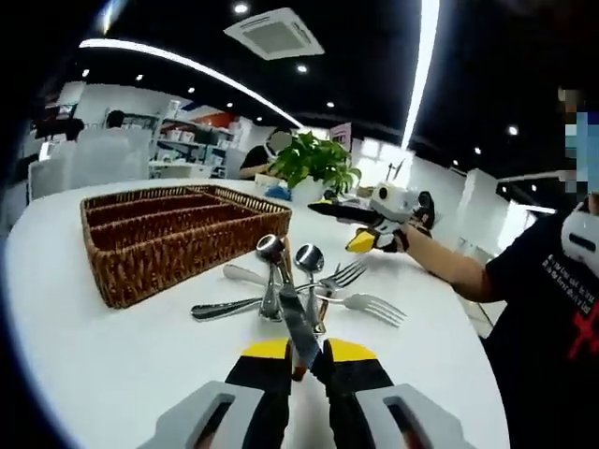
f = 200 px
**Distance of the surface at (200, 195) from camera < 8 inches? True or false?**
False

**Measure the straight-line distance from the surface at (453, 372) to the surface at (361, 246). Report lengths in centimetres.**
20.4

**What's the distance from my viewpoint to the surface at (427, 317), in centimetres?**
19.3

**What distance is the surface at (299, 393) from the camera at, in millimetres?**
94

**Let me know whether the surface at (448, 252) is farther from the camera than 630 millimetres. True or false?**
False

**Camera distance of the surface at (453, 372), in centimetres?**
11.1

